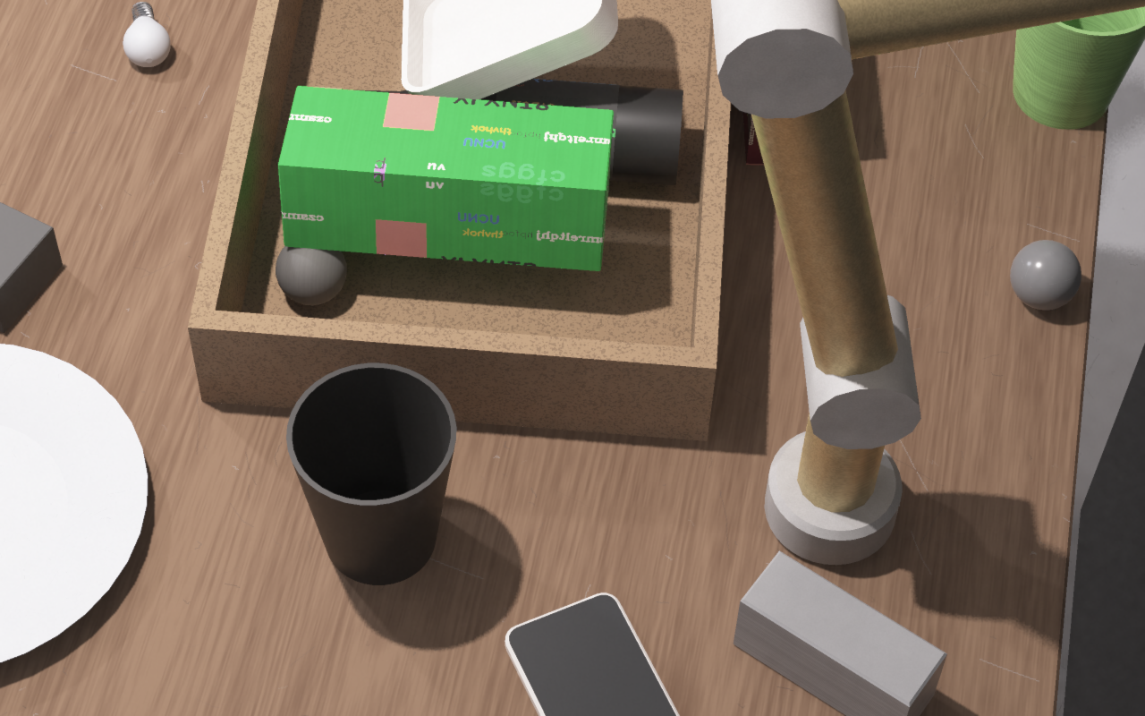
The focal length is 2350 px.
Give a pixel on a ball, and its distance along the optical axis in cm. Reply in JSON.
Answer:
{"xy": [310, 274], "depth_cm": 139.8}

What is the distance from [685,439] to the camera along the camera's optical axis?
1.38m

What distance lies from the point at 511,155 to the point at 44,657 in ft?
1.27

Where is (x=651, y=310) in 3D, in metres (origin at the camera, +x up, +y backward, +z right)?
(0.029, -1.434, 0.048)

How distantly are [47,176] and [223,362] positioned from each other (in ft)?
0.72

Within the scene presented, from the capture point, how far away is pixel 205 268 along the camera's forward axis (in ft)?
4.44

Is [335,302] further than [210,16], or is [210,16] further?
[210,16]

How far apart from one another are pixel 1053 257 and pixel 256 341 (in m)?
0.48

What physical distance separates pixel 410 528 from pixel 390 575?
0.06 m

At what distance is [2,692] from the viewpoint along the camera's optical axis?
127.9 centimetres

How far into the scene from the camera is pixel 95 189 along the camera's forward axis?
1482 mm

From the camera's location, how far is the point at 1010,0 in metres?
1.03

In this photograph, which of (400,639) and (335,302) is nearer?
(400,639)

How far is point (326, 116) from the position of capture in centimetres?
138.4

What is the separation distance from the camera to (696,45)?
1.56 m

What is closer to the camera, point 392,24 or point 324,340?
point 324,340

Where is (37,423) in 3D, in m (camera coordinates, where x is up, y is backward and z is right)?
(-0.038, -1.371, -0.313)

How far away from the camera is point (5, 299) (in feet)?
4.59

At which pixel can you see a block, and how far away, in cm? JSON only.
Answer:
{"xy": [835, 643], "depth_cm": 125.0}
